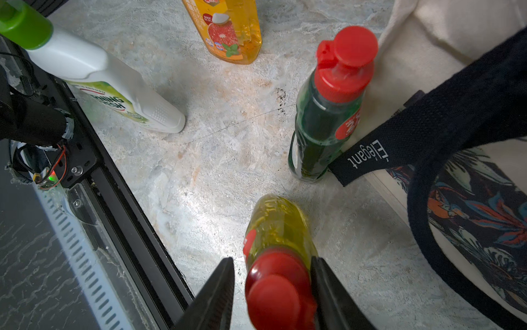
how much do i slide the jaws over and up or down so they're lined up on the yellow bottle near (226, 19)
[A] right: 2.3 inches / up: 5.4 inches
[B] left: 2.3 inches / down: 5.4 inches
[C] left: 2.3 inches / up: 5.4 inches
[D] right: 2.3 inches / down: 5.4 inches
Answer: [C]
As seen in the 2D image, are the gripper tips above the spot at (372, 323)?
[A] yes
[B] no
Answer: [A]
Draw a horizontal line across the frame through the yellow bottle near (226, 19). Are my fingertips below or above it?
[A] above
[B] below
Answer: [B]
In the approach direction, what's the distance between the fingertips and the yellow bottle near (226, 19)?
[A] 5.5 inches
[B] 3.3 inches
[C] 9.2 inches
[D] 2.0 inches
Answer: [C]
